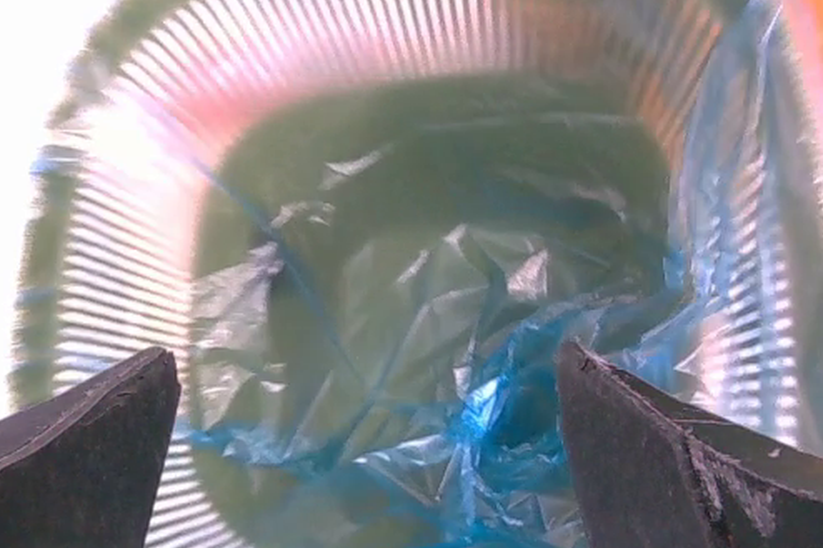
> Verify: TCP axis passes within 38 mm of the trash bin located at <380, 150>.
No.
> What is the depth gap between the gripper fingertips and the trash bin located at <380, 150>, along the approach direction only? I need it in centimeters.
Around 17.2 cm.
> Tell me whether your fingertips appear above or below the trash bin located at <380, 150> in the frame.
Below.
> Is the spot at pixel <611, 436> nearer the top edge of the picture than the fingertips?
No.
